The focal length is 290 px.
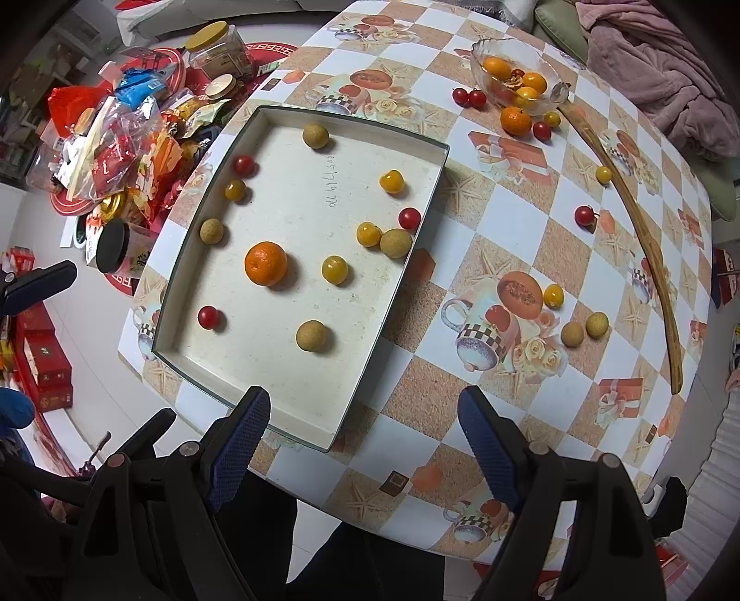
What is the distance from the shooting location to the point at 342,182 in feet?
0.83

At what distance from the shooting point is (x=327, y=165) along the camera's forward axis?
0.836 ft

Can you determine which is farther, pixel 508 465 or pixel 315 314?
pixel 315 314

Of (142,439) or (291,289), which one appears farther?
(291,289)

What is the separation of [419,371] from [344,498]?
150 millimetres

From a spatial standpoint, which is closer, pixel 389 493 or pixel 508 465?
pixel 508 465

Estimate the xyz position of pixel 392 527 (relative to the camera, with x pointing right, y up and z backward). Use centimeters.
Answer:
(3.1, -22.3, -23.8)

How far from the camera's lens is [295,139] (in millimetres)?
260

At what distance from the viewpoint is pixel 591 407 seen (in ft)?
0.75

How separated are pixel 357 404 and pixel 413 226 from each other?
0.546ft

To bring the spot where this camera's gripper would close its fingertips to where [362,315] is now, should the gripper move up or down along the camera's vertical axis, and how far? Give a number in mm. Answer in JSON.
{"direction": "up", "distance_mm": 36}

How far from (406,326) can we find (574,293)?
0.18 m

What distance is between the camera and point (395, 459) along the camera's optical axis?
245 mm

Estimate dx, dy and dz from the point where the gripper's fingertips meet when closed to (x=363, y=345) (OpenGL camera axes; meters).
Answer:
(-0.001, 0.010, -0.120)

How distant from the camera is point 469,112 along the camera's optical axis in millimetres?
246

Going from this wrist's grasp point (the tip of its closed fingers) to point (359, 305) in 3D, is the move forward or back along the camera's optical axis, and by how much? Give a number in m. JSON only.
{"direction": "forward", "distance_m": 0.121}

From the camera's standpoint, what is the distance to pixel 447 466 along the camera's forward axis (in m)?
0.24

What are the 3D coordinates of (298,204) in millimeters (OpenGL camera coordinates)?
(-63, 108, -256)

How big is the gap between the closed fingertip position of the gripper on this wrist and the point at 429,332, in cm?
13.4

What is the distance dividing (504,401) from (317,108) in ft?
1.22

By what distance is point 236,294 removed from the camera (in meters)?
0.26

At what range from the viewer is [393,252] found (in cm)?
23.0

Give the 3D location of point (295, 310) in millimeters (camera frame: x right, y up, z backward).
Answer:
(-61, 5, -254)

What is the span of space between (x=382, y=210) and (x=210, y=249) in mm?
183

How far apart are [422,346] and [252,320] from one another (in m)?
0.16
